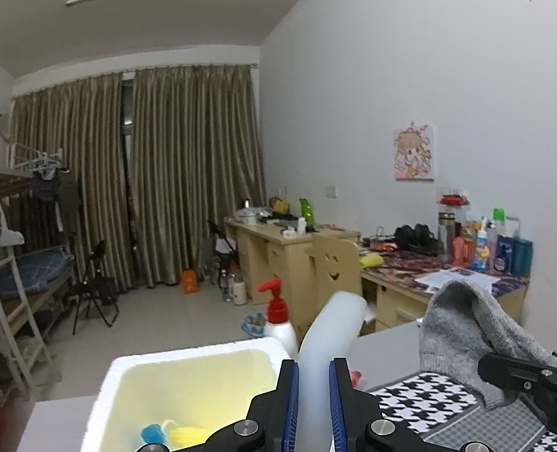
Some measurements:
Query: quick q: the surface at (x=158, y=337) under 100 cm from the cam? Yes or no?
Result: No.
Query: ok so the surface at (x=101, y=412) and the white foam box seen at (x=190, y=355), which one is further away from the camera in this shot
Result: white foam box seen at (x=190, y=355)
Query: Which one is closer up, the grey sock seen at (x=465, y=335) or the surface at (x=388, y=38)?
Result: grey sock seen at (x=465, y=335)
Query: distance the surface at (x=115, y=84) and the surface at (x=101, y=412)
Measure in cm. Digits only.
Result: 411
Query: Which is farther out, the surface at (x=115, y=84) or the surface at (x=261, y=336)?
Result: surface at (x=115, y=84)
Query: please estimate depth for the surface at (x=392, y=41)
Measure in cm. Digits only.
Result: 158
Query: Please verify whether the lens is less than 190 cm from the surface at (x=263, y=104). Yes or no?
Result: No.
